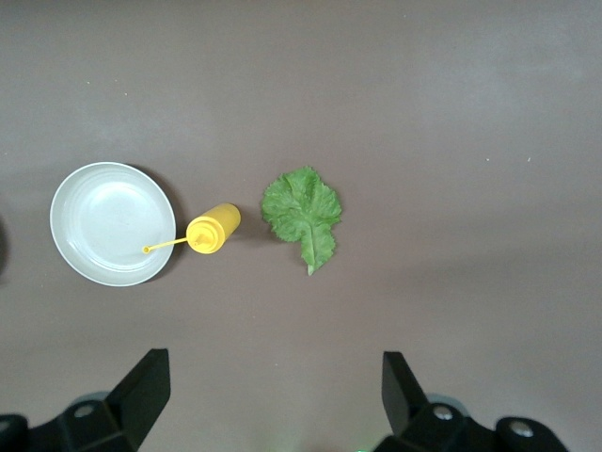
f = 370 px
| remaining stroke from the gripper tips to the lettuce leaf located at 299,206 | 412 mm |
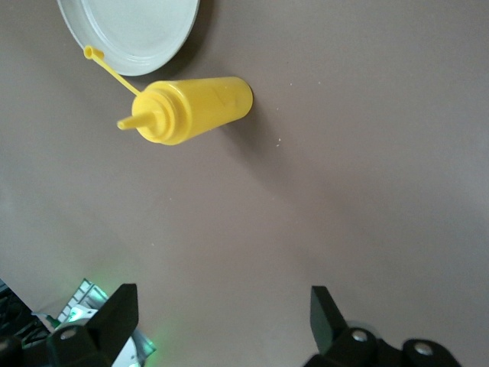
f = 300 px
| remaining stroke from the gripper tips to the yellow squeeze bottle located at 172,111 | 57 mm |
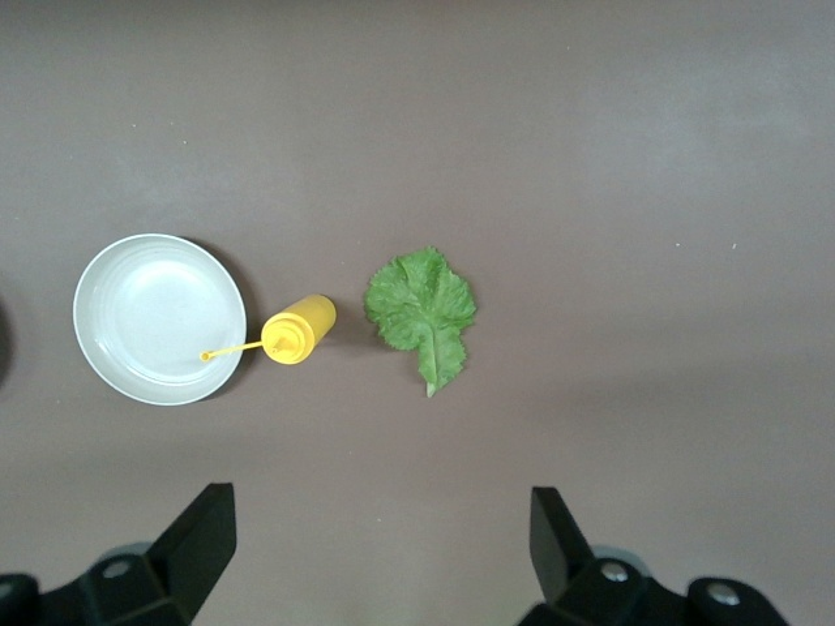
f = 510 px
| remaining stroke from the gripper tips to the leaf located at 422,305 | 414 mm |
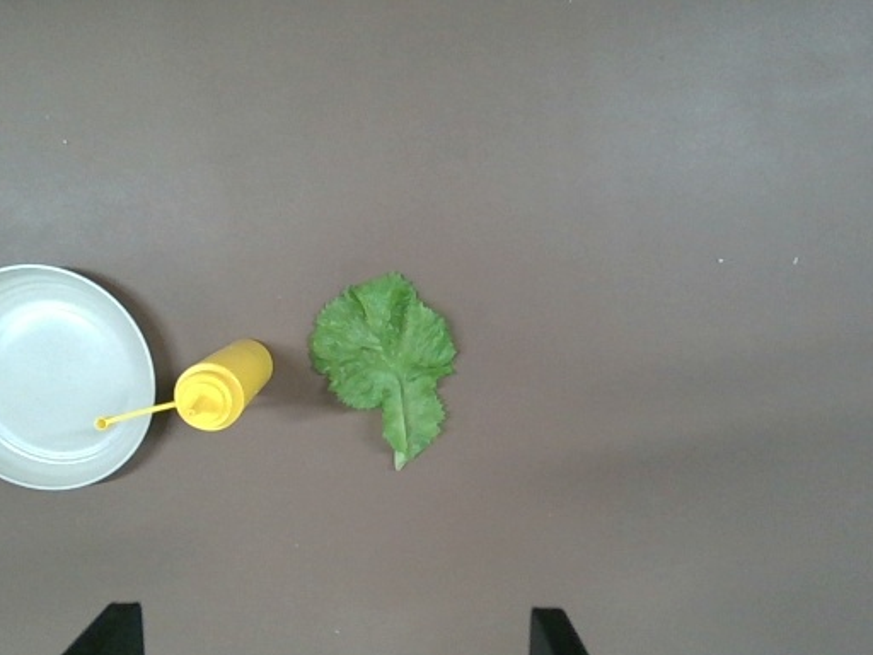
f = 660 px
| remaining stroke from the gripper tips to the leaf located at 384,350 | 411 mm |
